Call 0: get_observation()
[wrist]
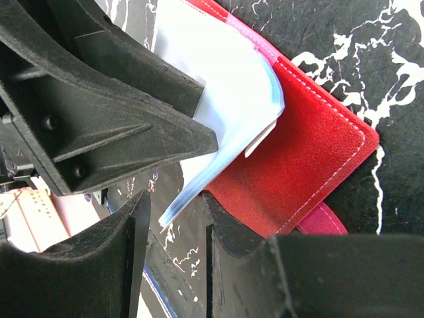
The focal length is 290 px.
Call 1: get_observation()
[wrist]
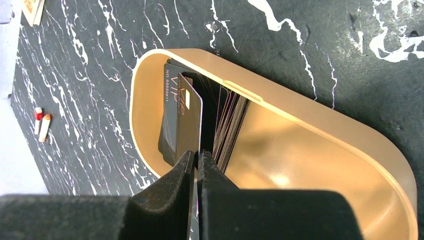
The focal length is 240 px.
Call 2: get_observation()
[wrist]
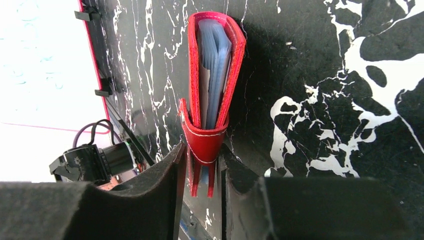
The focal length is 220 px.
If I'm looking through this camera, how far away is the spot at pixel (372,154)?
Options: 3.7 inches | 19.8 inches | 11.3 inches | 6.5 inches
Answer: 3.7 inches
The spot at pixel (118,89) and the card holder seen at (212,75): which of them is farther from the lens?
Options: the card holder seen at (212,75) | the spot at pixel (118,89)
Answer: the spot at pixel (118,89)
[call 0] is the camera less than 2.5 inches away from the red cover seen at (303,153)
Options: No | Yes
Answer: No
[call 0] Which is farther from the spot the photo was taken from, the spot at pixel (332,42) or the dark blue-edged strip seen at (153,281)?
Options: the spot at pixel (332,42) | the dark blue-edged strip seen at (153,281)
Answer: the dark blue-edged strip seen at (153,281)
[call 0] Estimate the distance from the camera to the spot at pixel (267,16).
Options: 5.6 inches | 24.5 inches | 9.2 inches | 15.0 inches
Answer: 5.6 inches
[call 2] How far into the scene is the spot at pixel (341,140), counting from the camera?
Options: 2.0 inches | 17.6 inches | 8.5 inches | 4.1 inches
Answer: 4.1 inches
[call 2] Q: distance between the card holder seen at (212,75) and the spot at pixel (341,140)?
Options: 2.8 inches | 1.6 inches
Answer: 2.8 inches
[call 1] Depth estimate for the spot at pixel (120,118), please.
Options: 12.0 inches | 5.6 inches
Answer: 12.0 inches
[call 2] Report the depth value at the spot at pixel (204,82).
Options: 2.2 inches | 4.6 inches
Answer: 4.6 inches
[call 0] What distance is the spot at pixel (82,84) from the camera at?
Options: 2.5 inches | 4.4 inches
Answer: 4.4 inches
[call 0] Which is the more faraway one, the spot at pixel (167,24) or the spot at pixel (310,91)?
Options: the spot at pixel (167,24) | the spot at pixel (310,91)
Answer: the spot at pixel (167,24)
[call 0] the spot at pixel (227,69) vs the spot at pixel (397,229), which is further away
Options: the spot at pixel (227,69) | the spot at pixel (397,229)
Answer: the spot at pixel (227,69)
